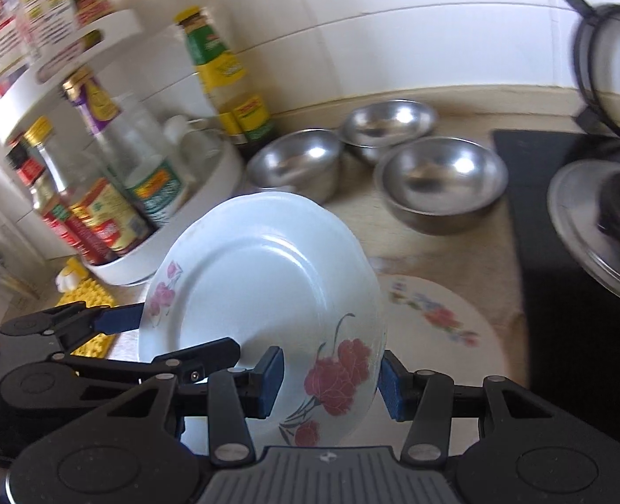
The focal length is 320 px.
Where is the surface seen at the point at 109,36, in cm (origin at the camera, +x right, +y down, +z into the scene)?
(-24.0, -26.0, 26.9)

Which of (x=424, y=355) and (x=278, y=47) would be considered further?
(x=278, y=47)

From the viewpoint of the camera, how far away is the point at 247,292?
167 mm

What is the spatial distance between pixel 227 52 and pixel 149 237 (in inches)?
10.37

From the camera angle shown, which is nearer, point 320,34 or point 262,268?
point 262,268

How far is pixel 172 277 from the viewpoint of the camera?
0.184 m

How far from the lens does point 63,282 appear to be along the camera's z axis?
1.422 feet

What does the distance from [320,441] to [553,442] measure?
92 millimetres

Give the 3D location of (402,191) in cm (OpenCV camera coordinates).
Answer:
(8.4, -5.6, 28.7)

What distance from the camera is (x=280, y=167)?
38.2 centimetres

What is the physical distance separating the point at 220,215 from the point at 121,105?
0.868ft

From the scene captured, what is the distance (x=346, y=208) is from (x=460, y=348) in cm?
19.4

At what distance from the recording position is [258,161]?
381mm

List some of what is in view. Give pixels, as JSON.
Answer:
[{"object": "steel lid", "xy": [611, 233]}]

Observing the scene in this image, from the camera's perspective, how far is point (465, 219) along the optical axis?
227mm

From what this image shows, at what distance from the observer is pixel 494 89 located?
352 millimetres

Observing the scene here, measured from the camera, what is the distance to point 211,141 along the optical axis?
442mm

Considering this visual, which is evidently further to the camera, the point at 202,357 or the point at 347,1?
the point at 347,1
